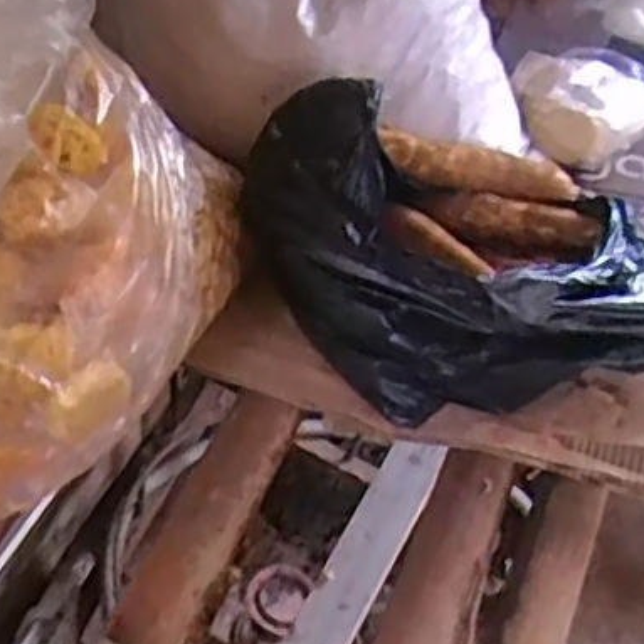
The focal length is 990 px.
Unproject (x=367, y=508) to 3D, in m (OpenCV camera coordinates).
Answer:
(0.049, 0.204, 1.098)

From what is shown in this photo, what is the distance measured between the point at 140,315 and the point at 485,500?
0.282 meters

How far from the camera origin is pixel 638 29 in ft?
3.697

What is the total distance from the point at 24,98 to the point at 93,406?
18.0 centimetres

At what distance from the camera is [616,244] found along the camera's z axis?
770mm

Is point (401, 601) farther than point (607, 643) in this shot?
No

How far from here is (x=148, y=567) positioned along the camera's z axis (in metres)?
0.659

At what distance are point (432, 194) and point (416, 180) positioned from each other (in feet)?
0.063

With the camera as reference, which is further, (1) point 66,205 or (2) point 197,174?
(2) point 197,174

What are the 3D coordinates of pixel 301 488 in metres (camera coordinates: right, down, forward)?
(-0.035, 0.286, 1.716)

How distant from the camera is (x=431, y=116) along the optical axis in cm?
85.9

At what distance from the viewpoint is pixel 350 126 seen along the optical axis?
73.7cm

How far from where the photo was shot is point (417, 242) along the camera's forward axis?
803mm

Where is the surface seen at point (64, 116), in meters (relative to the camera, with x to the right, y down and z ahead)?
(-0.156, -0.124, 0.593)

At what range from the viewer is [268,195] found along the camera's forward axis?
0.744 metres

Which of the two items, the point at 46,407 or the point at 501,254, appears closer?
the point at 46,407

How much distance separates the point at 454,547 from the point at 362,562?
16.04 inches

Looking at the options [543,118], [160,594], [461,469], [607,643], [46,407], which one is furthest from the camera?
[607,643]

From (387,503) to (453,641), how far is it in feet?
1.461

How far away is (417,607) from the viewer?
0.663m

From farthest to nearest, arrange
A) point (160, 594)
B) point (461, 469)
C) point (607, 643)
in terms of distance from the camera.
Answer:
1. point (607, 643)
2. point (461, 469)
3. point (160, 594)

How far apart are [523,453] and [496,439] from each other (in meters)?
0.021

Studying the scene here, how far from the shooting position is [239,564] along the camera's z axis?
1.693 meters
